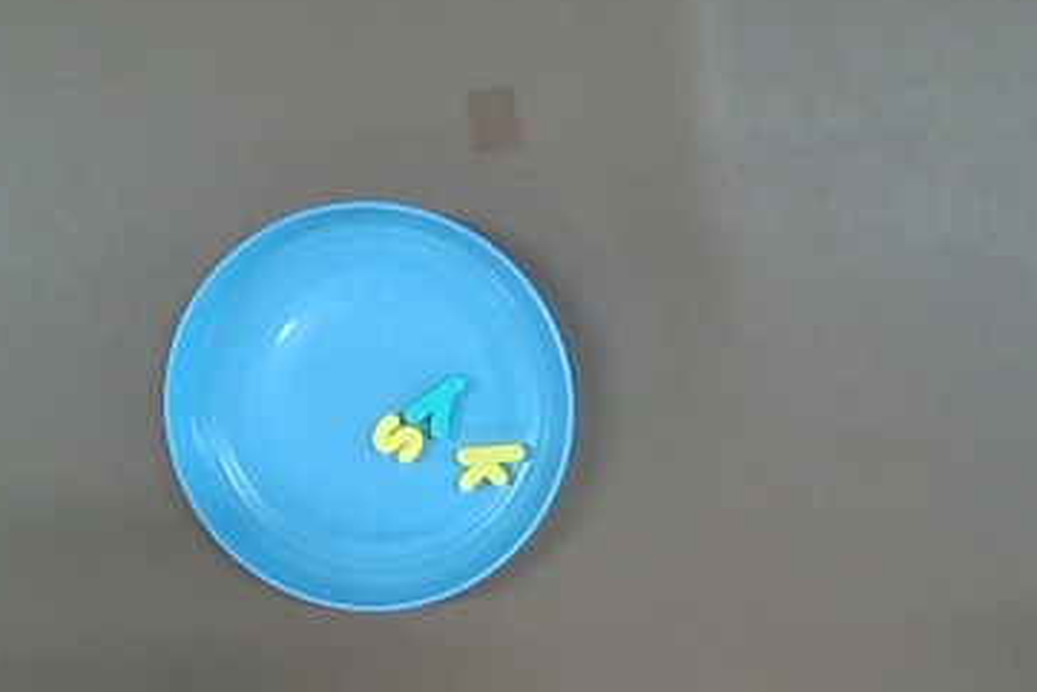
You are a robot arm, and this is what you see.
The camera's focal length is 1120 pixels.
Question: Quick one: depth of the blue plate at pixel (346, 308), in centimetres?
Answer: I'd estimate 54.6 cm.

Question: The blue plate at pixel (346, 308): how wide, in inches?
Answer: Around 7.7 in, I'd say.

